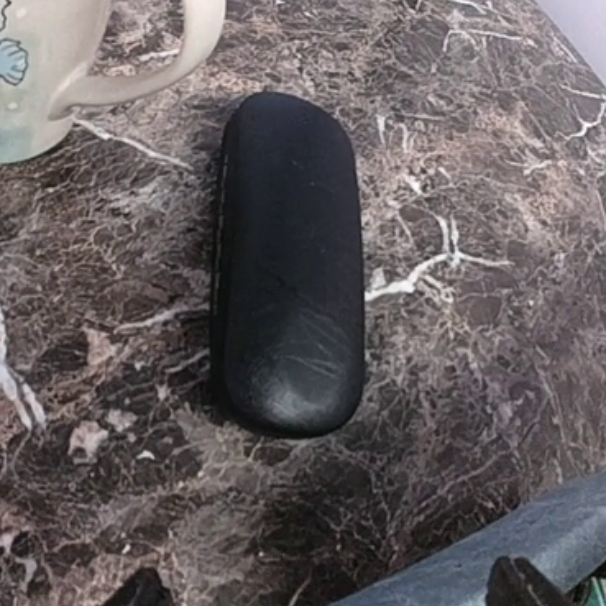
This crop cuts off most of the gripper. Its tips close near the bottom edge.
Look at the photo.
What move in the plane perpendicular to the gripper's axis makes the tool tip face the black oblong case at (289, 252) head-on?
left 1.5 cm, then up 1.5 cm
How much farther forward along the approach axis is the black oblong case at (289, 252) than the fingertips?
13.8 cm
